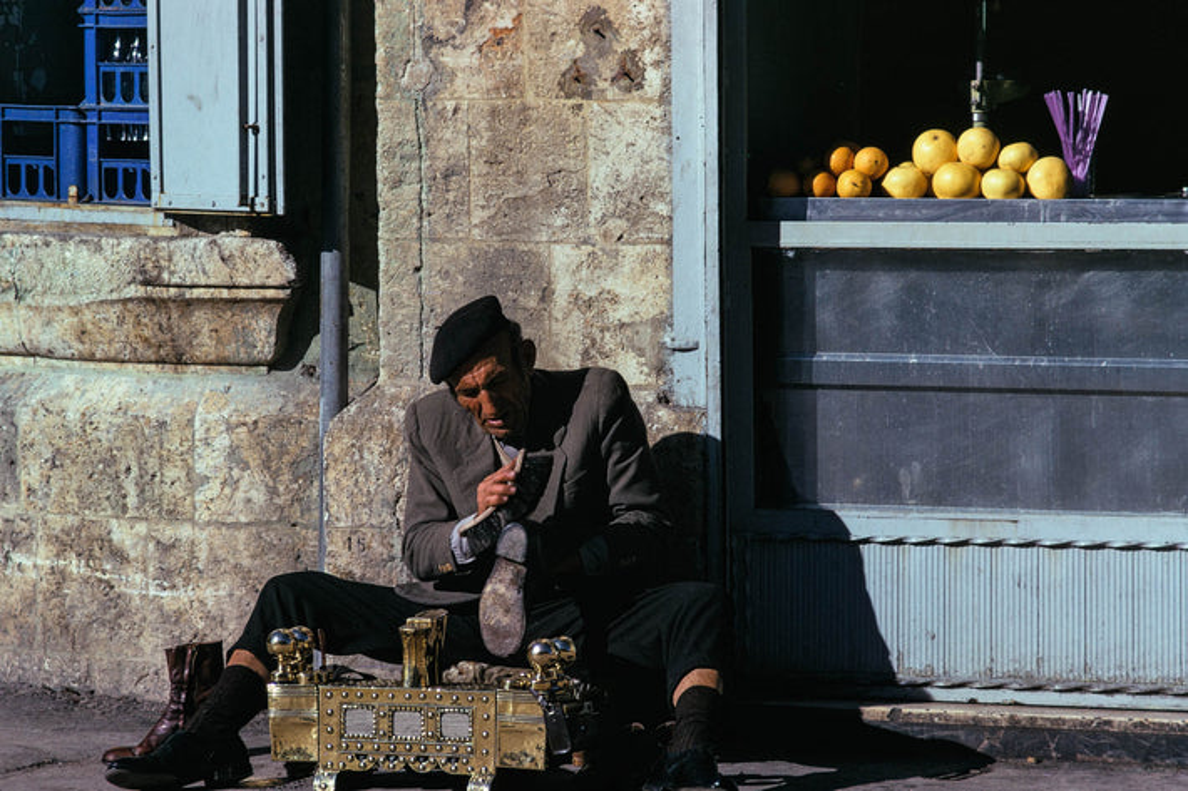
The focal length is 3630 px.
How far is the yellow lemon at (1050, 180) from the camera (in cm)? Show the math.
Edges: (1025, 177), (1070, 177)
Actual span ≈ 12.6 cm
Span in the image = 1070 − 1025 = 45 px
Depth = focal length × actual span / span in the image = 3630 × 12.6 / 45 = 1016.4 cm
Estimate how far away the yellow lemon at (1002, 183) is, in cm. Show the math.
Edges: (980, 183), (1025, 183)
Actual span ≈ 12.5 cm
Span in the image = 1025 − 980 = 45 px
Depth = focal length × actual span / span in the image = 3630 × 12.5 / 45 = 1008.3 cm
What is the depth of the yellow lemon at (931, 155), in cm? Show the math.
Edges: (930, 129), (930, 175)
Actual span ≈ 13.2 cm
Span in the image = 175 − 129 = 46 px
Depth = focal length × actual span / span in the image = 3630 × 13.2 / 46 = 1041.7 cm
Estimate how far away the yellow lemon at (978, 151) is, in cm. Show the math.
Edges: (956, 148), (1000, 148)
Actual span ≈ 12.6 cm
Span in the image = 1000 − 956 = 44 px
Depth = focal length × actual span / span in the image = 3630 × 12.6 / 44 = 1039.5 cm
